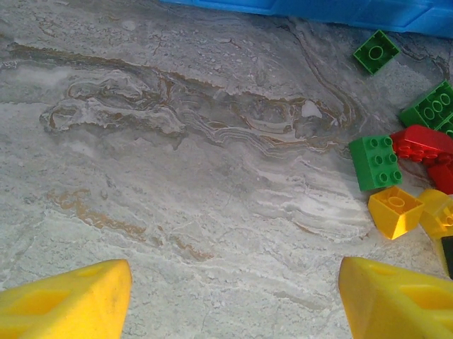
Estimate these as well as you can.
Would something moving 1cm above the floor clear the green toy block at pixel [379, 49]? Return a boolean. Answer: False
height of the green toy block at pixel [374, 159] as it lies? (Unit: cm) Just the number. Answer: 2.4
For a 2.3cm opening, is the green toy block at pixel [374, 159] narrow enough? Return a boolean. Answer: False
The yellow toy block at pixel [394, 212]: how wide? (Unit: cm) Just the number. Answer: 4.1
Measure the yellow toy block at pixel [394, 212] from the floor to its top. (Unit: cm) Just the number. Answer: 2.9
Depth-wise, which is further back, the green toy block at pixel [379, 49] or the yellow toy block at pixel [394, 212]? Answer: green toy block
